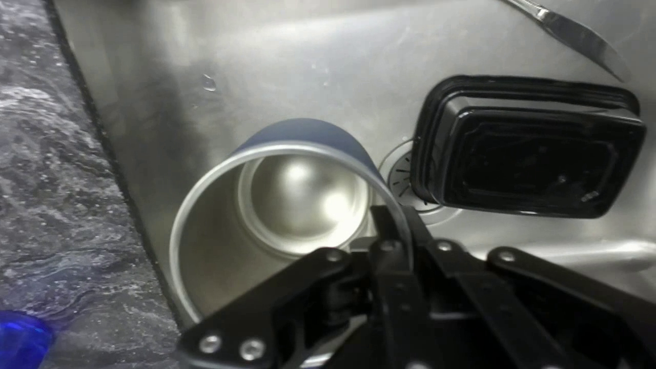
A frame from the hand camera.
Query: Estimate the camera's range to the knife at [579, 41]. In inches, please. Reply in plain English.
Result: I'd estimate 14 inches.
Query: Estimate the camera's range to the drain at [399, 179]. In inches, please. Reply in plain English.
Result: I'd estimate 17 inches.
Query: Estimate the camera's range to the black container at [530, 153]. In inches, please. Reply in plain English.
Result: I'd estimate 14 inches.
